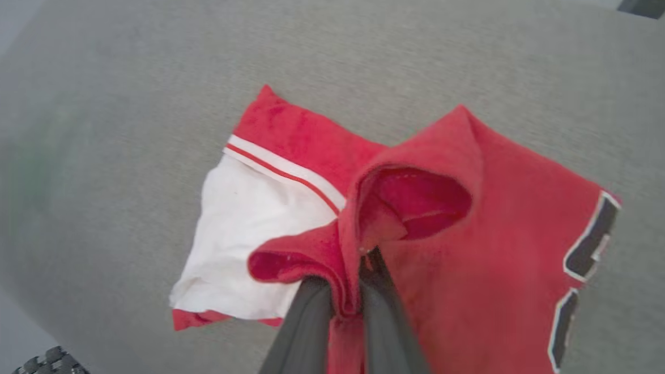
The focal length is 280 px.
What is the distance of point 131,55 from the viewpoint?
1.068ft

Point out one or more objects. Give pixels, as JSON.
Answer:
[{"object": "garment", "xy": [491, 254]}]

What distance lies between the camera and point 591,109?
193mm

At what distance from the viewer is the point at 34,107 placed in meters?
0.35

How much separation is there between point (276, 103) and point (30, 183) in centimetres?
29.8

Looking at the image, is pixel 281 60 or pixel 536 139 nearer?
pixel 536 139

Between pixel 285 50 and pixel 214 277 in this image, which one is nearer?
pixel 214 277

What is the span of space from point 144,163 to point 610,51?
1.327ft

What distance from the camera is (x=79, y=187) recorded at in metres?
0.28

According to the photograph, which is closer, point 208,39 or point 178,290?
point 178,290

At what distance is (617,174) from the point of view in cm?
17.2

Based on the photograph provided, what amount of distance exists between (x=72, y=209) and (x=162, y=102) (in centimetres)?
13.6

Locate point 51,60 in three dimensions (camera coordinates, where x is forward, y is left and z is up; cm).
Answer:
(37.5, 36.7, 16.4)

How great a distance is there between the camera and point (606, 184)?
6.74 inches

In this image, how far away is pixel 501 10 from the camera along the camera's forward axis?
0.25m

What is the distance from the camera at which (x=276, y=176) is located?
8.18 inches

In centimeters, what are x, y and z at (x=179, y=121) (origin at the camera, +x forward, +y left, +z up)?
(26.9, 14.1, 6.0)

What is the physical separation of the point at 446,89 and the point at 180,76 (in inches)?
9.96
